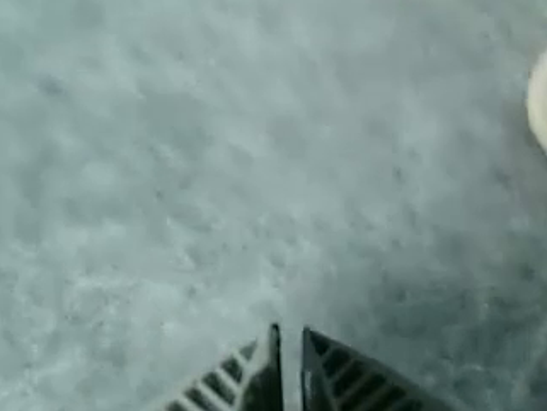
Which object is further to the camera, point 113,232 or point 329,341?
point 113,232

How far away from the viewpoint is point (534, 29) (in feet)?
0.66

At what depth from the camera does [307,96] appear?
0.20m

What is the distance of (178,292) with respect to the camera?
0.623 feet

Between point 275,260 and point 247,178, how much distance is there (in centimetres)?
2.2

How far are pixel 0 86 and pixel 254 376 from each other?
0.13 m

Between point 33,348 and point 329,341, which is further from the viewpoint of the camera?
point 33,348

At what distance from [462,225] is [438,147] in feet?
0.07

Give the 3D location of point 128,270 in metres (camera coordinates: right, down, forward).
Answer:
(-0.035, 0.016, 0.192)

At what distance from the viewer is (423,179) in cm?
19.3

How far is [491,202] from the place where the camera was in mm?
190

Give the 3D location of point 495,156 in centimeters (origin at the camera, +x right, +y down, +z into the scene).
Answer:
(5.6, -1.3, 19.3)

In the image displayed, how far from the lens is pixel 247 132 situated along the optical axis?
0.20m

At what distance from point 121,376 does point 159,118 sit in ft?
0.21

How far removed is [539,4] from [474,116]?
0.124 feet

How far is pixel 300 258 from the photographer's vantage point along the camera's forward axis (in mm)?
190

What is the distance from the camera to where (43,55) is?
0.21m

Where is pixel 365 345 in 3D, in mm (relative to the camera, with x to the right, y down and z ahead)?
(22, 33, 182)

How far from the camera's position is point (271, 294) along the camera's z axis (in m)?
0.19

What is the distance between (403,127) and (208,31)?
0.188 ft
